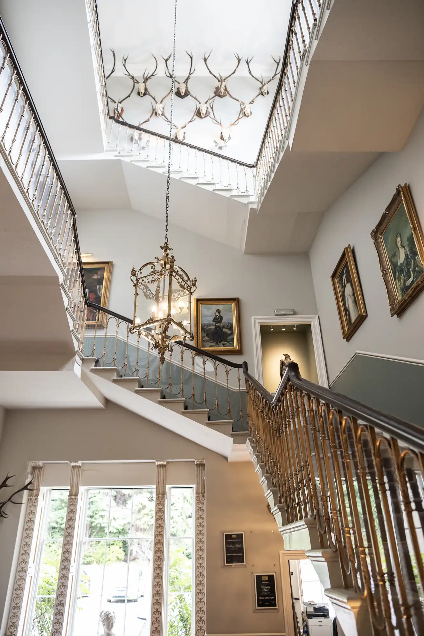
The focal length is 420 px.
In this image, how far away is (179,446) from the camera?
6625mm

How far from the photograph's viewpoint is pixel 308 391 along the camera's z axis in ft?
8.39

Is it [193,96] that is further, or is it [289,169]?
[193,96]

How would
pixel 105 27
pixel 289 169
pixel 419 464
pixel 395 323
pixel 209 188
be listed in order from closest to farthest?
pixel 419 464 → pixel 395 323 → pixel 289 169 → pixel 209 188 → pixel 105 27

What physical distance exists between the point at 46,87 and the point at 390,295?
21.2 feet

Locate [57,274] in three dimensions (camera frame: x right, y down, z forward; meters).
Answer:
(-1.65, -0.46, 4.51)

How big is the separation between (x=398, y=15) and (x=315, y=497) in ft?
12.9

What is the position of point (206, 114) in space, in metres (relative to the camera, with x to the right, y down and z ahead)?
(-0.13, -4.48, 9.30)

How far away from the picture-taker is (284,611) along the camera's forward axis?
5582 millimetres

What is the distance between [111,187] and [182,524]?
20.4 ft

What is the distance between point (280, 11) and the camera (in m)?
8.98

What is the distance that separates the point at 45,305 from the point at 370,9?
4208 mm

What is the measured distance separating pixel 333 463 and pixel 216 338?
534cm

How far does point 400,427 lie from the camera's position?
1540mm

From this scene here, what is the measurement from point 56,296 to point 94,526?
151 inches

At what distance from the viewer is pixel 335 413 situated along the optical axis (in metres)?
2.25

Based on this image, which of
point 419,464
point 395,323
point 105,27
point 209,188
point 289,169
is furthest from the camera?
point 105,27

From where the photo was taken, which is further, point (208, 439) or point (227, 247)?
point (227, 247)

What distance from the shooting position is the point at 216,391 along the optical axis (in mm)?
6285

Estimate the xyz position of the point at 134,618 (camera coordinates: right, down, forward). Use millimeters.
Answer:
(-1085, 4210, 5906)

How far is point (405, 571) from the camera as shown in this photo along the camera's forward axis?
213 centimetres

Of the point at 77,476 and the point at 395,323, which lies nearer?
the point at 395,323

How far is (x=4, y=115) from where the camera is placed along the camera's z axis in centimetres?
390
